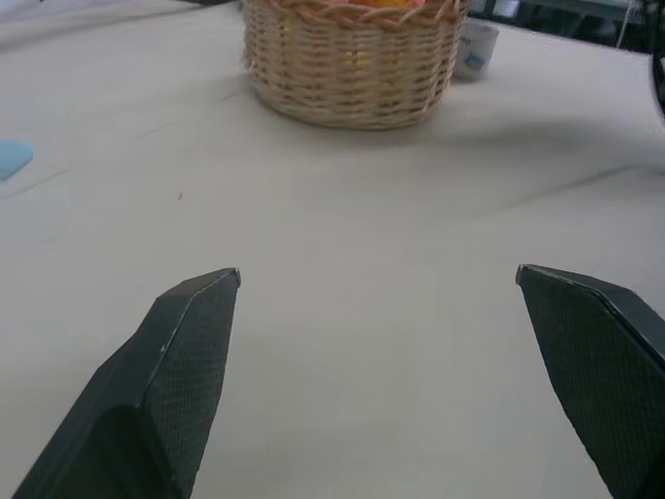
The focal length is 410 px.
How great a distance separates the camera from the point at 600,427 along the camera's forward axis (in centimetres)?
7.2

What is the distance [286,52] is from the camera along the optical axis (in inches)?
13.00

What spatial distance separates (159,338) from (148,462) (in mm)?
18

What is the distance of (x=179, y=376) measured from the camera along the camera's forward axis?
66 millimetres

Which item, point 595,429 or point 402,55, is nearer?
point 595,429

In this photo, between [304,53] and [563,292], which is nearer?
[563,292]

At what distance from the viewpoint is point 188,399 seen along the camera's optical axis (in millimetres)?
69

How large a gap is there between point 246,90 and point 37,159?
19.0 centimetres

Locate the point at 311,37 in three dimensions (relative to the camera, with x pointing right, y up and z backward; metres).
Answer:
(-0.016, 0.164, -0.312)

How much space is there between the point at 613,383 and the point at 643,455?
1.1 centimetres

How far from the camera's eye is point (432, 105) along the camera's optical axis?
37.7cm

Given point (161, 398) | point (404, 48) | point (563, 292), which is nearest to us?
point (161, 398)

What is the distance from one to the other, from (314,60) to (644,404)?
31.9 cm

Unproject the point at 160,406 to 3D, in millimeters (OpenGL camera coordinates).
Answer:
(-26, -23, -60)

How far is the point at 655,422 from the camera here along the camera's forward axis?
60mm

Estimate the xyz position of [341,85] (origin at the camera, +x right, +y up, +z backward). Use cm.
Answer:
(0.7, 13.4, -33.0)

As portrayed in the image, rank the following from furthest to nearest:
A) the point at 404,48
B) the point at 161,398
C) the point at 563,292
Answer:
the point at 404,48 > the point at 563,292 > the point at 161,398

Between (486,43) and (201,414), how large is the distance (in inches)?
19.17

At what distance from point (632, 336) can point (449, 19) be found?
330 millimetres

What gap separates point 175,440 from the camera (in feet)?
0.209

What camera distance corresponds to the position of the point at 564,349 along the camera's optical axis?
0.083 m

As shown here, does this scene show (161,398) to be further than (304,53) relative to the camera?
No

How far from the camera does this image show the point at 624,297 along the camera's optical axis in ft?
0.243
